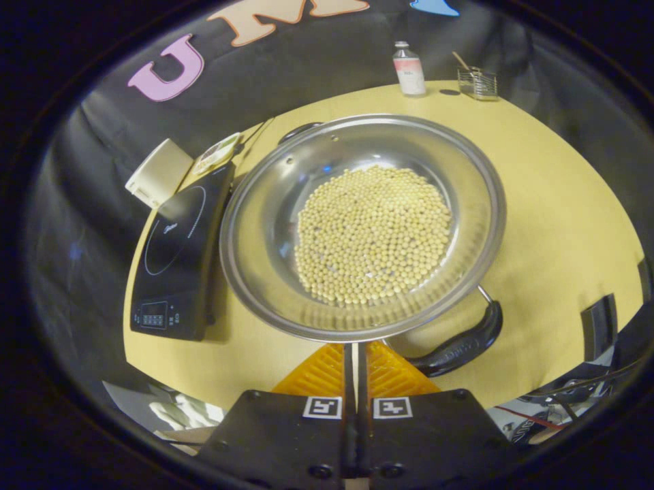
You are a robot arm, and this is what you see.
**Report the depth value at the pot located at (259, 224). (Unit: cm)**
I'd say 24.6cm.

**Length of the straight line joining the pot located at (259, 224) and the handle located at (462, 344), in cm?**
About 24.5cm, straight-line.

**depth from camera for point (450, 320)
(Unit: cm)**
It's 16.6cm away.

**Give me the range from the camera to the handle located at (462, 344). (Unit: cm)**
That's 12.9cm.

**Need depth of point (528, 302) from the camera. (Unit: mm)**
Around 138mm.

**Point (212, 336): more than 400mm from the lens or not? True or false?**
false

